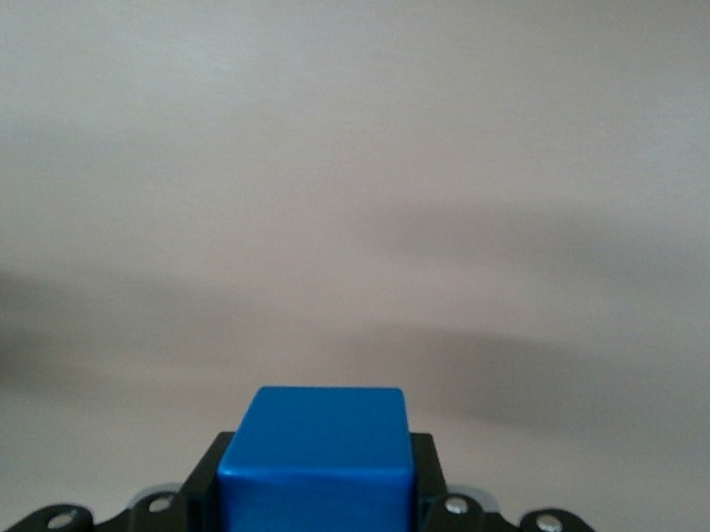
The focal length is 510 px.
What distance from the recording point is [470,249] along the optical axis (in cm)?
30.2

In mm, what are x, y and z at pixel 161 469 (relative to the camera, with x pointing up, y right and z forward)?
(-146, -139, 362)

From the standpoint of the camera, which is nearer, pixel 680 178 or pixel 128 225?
pixel 680 178

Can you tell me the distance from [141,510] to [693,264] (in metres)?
0.309

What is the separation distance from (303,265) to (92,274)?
13.9 cm

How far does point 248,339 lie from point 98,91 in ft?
0.567

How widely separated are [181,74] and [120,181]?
2.94 inches

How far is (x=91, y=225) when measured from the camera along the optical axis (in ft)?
1.055

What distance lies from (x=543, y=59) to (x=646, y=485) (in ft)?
0.910

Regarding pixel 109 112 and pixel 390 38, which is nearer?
pixel 390 38

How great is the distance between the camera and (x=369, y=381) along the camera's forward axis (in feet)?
1.080

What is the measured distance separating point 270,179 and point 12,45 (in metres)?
0.168

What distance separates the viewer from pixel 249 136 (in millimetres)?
298

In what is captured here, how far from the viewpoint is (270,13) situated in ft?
0.921

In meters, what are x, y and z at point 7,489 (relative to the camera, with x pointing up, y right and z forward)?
(-0.168, -0.261, 0.379)

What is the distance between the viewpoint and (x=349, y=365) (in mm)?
328

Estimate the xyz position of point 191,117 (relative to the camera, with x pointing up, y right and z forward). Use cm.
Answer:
(8.6, -9.5, 29.9)

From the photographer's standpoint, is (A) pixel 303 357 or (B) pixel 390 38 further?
(A) pixel 303 357

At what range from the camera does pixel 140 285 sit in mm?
328

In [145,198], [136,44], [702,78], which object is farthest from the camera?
[145,198]

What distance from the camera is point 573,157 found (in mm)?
284

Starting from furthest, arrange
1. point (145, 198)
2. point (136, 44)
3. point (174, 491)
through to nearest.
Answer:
1. point (145, 198)
2. point (136, 44)
3. point (174, 491)

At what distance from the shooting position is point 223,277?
12.65 inches
